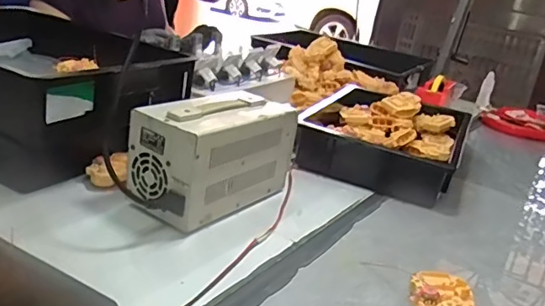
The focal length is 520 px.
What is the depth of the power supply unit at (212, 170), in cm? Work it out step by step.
Edges: (127, 159), (291, 159)
Physical size ~ 26.1 cm
Apparent size = 291 - 127 = 164 px
Depth = focal length * physical size / apparent size = 520 * 26.1 / 164 = 82.8 cm
